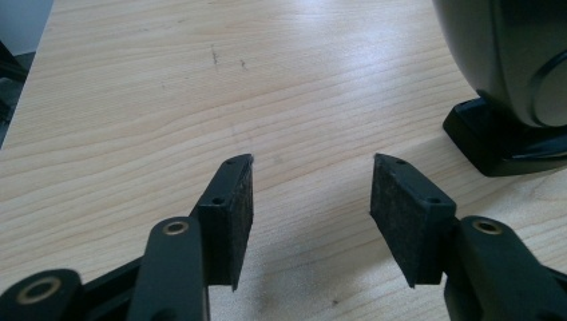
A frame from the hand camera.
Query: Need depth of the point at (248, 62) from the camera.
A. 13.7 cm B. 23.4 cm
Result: B.
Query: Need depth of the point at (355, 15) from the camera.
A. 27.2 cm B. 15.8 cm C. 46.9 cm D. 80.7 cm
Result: A.
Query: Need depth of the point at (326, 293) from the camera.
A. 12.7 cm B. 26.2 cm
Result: A.
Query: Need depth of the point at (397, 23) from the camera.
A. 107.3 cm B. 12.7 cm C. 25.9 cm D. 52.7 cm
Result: C.
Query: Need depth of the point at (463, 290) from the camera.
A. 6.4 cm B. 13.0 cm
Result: A.
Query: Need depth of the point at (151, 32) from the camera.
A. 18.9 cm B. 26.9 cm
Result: B.
